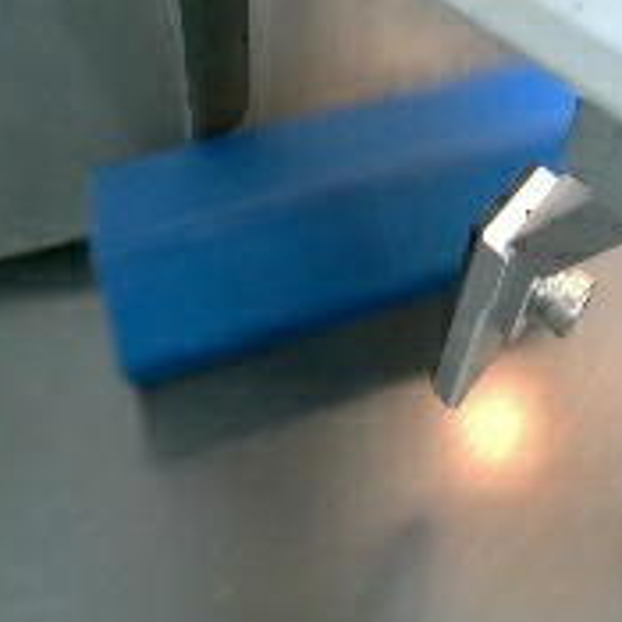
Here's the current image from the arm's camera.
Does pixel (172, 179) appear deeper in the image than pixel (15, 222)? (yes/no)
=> no
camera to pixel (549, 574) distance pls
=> The camera is 14.3 cm from pixel (549, 574).
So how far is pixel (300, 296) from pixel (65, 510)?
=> Just about 7.9 cm.
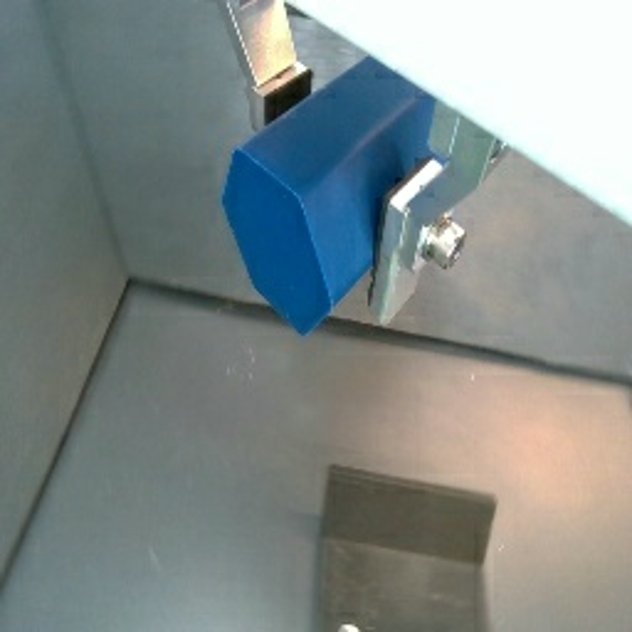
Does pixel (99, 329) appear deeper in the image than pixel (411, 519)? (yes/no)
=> yes
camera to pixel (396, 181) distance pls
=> The camera is 13.0 cm from pixel (396, 181).
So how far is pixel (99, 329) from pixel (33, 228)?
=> Just about 7.7 cm.
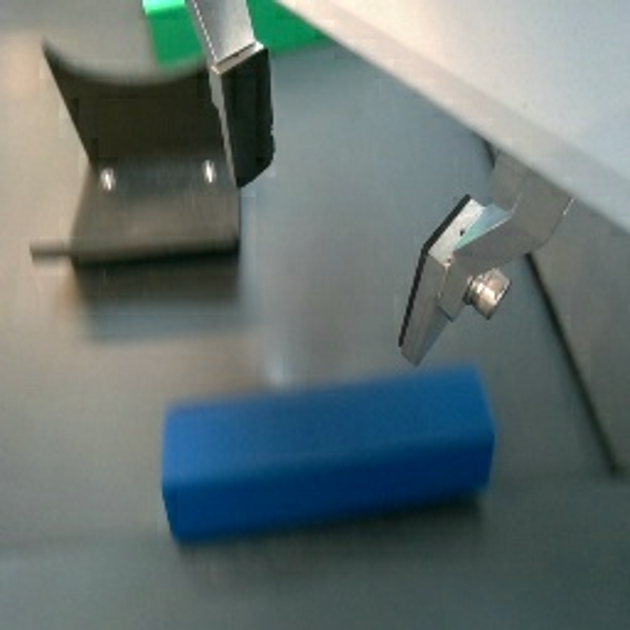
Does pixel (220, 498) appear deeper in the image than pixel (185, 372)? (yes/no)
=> no
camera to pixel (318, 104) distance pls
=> The camera is 34.5 cm from pixel (318, 104).
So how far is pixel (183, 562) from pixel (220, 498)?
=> Just about 3.0 cm.
